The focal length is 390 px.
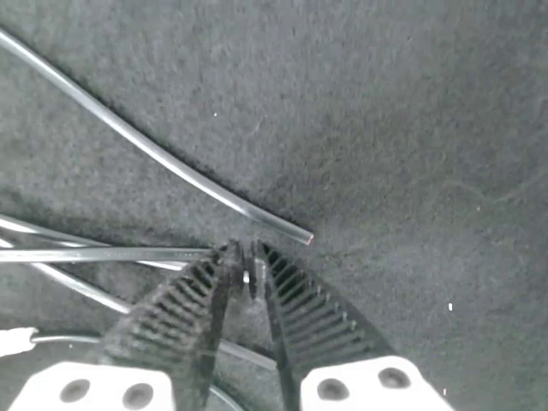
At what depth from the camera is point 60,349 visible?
16.1cm

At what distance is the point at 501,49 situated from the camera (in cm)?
11.3

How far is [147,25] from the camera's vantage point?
4.69 inches

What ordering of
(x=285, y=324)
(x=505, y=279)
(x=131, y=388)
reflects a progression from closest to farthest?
(x=131, y=388), (x=285, y=324), (x=505, y=279)

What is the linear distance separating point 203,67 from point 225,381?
4.76 inches

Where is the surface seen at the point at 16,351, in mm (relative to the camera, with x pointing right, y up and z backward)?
(-98, -59, -151)

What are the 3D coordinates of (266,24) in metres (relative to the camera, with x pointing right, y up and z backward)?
(-0.001, 0.052, -0.116)

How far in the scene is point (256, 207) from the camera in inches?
5.22

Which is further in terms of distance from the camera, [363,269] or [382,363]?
[363,269]

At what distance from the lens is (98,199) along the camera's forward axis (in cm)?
13.8

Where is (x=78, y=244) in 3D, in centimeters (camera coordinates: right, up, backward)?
(-7.0, -1.6, -14.3)

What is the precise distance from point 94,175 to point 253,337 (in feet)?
0.28

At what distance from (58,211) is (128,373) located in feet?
0.29

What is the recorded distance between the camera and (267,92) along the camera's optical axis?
0.12 m

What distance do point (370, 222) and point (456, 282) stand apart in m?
0.04

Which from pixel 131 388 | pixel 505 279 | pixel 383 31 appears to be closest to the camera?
pixel 131 388

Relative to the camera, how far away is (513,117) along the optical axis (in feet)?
0.39

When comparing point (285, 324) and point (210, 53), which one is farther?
point (210, 53)

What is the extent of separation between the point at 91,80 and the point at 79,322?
0.09 meters

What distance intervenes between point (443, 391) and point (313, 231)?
0.08 m

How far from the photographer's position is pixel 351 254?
137mm

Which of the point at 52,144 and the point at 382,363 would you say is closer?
the point at 382,363

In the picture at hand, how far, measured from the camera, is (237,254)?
0.415 feet
